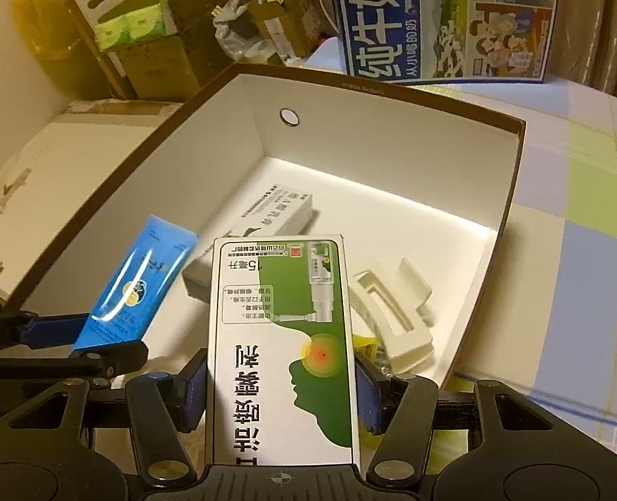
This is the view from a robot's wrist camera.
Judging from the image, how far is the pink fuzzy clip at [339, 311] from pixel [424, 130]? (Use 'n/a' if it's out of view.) n/a
From where this photo was taken, how far away is the white hair clip? (Use 'n/a' if it's out of view.) ~0.241 meters
